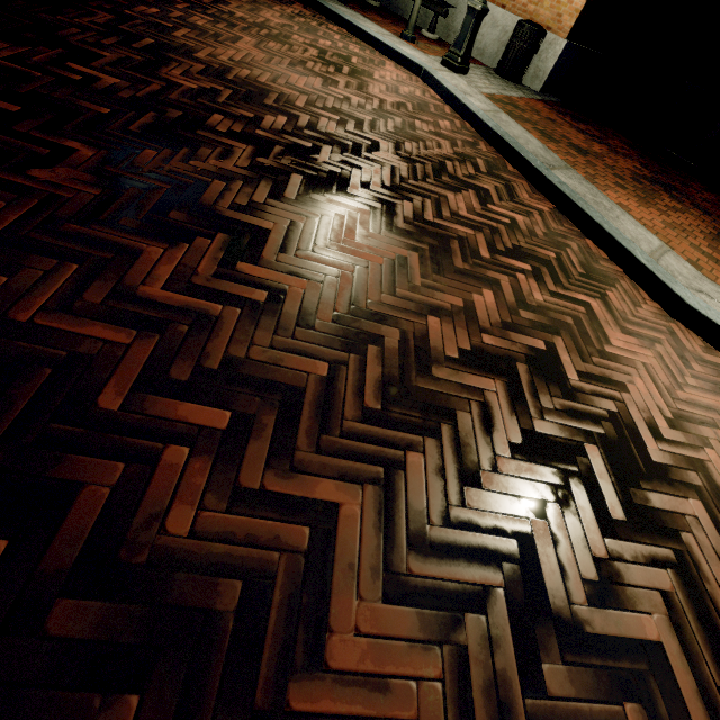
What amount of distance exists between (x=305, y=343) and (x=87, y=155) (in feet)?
5.64

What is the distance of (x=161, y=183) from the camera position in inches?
81.4

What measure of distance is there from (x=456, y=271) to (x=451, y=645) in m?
2.00

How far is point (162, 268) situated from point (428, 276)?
58.4 inches

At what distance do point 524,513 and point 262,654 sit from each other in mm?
1045

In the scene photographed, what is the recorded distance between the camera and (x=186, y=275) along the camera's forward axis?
169 cm

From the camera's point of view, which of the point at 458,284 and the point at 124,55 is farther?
the point at 124,55

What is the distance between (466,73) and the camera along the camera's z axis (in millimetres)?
6234

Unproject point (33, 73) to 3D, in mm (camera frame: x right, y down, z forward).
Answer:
(-2184, -1914, 2406)

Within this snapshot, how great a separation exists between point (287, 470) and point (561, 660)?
3.50 ft

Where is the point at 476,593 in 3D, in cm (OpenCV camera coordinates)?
(39, 77, 119)

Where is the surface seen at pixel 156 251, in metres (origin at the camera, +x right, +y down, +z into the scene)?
(-0.97, -0.52, 1.73)

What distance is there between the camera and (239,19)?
4.75 m

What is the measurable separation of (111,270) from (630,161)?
7.57m

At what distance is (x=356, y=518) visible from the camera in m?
1.23

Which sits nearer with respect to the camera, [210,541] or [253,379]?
[210,541]

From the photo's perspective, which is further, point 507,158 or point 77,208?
point 507,158

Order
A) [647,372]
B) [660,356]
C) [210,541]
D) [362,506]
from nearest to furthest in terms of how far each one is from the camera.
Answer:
[210,541]
[362,506]
[647,372]
[660,356]

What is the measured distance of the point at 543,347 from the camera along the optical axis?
85.3 inches

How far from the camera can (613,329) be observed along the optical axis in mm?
2551

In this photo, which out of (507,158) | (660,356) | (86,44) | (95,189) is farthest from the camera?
(507,158)

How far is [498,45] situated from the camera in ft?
25.2

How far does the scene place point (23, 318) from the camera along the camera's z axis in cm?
132
